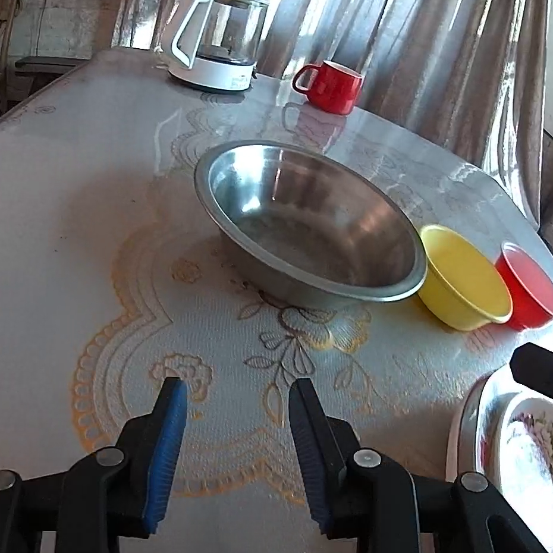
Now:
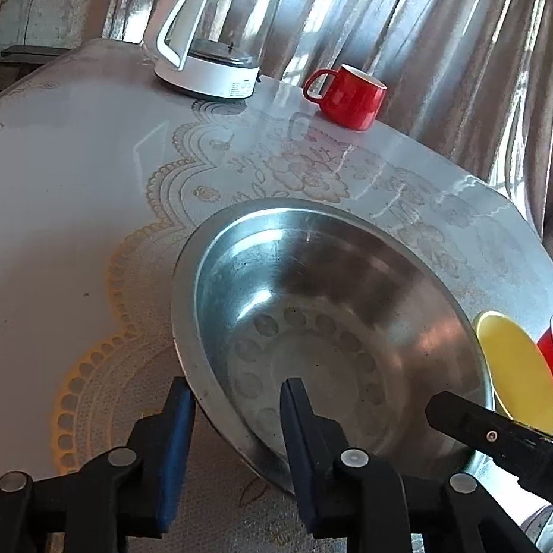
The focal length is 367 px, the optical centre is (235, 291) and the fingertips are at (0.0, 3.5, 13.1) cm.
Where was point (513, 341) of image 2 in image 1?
[463, 253]
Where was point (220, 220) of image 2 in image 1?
[214, 153]
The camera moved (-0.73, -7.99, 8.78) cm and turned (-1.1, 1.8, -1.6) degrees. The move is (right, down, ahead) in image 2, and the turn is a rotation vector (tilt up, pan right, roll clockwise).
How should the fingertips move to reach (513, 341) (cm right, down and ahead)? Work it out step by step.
In image 1: (463, 253)
Lens distortion: too large to triangulate
Depth by eye ≈ 23.4 cm
Right of the camera ≈ 22.7 cm
Down from the camera ≈ 4.1 cm
Offset = (right, down, depth) − fingertips = (22.7, 4.1, 23.4) − (0.0, 3.5, 13.1) = (22.7, 0.6, 10.3) cm
Would closing now pinch that exact spot? no
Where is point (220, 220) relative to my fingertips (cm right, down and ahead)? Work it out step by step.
In image 1: (214, 153)
Lens distortion: too large to triangulate
Depth by eye ≈ 17.3 cm
Right of the camera = (x − centre x) × depth / focal length = (220 − 235) × 17.3 / 367 = -0.7 cm
Down from the camera = (y − centre y) × depth / focal length = (220 − 291) × 17.3 / 367 = -3.3 cm
Offset = (right, down, depth) − fingertips = (-0.7, -3.3, 17.3) − (0.0, 3.5, 13.1) = (-0.7, -6.8, 4.2) cm
Would closing now pinch that exact spot? no
